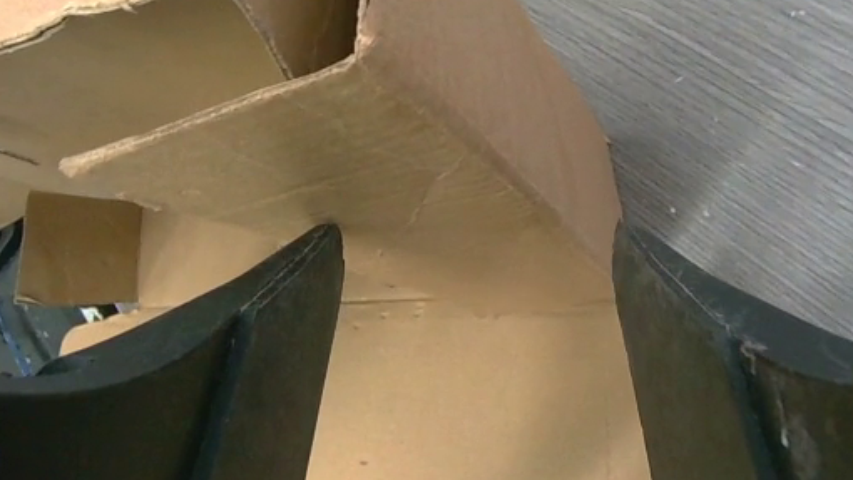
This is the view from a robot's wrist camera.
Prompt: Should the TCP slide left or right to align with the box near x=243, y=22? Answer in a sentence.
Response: To line up with the box near x=243, y=22, the gripper must shift left.

